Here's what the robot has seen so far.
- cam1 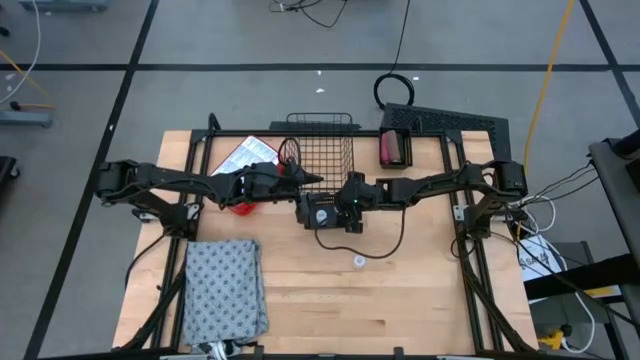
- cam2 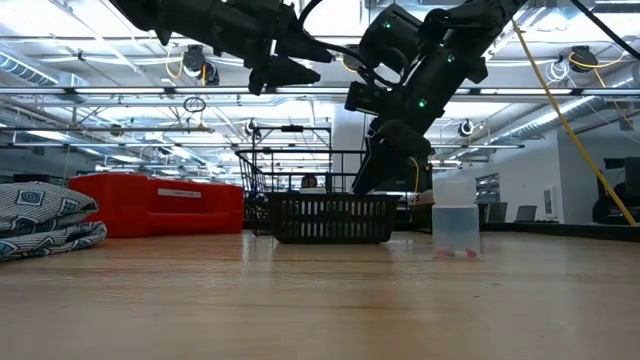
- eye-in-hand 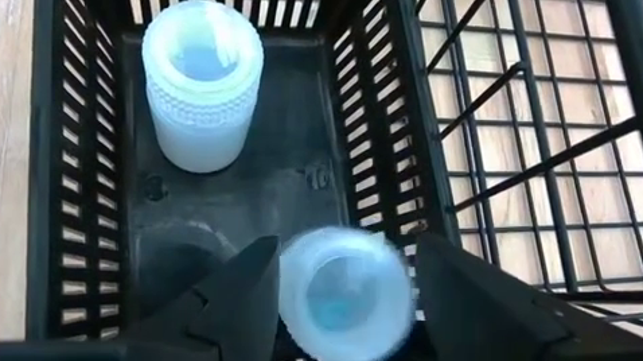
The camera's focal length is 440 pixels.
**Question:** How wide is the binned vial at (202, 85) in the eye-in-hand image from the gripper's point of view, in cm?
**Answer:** 3.1cm

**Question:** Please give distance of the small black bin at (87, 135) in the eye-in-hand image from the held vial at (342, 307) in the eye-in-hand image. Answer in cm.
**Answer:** 9.1cm

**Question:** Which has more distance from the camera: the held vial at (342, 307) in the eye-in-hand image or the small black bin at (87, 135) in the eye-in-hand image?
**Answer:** the small black bin

